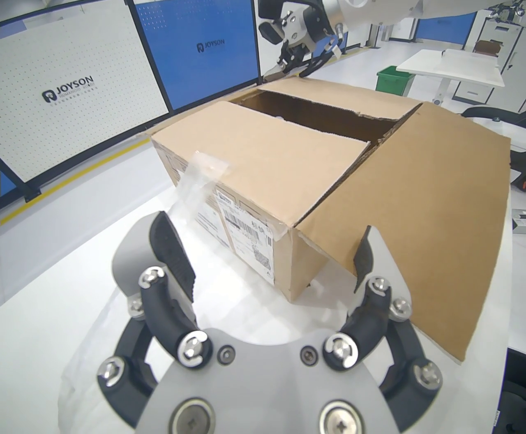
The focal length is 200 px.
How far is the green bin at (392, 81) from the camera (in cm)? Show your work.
Physical size ≈ 27.5 cm
Edge pixels: (377, 76), (411, 83)
Size in pixels = √((411 - 377)² + (83 - 76)²) = 35 px
Depth = focal length · physical size / size in pixels = 200 · 27.5 / 35 = 157.1 cm
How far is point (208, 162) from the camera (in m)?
0.190
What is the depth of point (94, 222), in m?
1.289
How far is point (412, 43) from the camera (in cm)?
501.4
